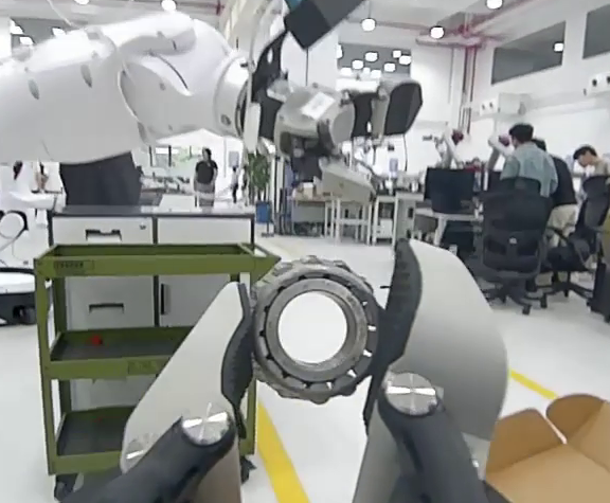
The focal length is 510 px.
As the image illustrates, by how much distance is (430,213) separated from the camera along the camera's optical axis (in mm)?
4255

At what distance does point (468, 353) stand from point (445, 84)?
7348 mm

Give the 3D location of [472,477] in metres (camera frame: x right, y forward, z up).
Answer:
(0.025, 0.074, -0.034)

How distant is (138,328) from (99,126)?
4.560 ft

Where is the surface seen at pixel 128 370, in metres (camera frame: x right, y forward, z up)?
(-0.532, 1.486, -0.352)

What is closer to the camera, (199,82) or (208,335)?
(208,335)

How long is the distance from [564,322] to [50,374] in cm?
314.7

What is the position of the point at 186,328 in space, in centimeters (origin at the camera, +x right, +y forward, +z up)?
(-42.4, 177.7, -27.1)

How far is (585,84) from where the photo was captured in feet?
20.502

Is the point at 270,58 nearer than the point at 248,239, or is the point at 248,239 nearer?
the point at 270,58

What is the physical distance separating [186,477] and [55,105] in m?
0.469

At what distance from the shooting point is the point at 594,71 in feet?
20.420

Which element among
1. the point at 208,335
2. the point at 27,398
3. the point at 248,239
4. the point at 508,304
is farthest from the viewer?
the point at 508,304

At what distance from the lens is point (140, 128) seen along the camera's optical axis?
1.648 feet

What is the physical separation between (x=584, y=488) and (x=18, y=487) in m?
1.687

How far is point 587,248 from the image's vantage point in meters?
3.635

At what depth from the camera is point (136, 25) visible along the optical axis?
1.532 ft

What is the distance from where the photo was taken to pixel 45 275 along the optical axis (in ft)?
4.519

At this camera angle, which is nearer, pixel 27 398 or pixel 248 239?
pixel 248 239

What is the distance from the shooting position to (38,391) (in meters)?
2.246

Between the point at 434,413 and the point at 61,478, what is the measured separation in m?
1.744

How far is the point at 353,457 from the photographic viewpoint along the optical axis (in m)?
1.770

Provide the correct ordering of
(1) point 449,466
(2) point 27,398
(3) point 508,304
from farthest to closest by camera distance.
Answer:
(3) point 508,304 > (2) point 27,398 > (1) point 449,466
